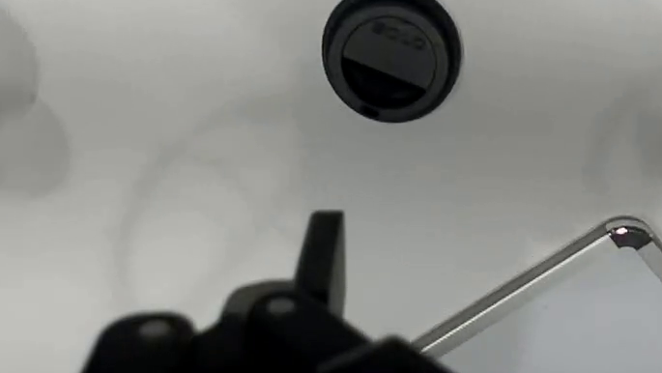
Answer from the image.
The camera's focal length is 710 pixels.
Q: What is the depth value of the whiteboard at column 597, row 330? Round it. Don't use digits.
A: Forty-seven centimetres.
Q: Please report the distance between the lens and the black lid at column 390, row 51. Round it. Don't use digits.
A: Forty centimetres.
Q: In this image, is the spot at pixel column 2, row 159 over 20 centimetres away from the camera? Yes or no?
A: Yes.
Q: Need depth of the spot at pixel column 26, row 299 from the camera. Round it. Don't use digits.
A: Fifty-three centimetres.
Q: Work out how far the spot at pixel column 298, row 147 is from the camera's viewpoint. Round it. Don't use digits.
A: Forty-four centimetres.
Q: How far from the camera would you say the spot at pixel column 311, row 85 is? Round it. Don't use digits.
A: Forty-two centimetres.
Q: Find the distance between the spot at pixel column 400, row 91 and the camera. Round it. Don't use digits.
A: Forty-one centimetres.
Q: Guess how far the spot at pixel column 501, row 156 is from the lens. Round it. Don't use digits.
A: Forty-two centimetres.
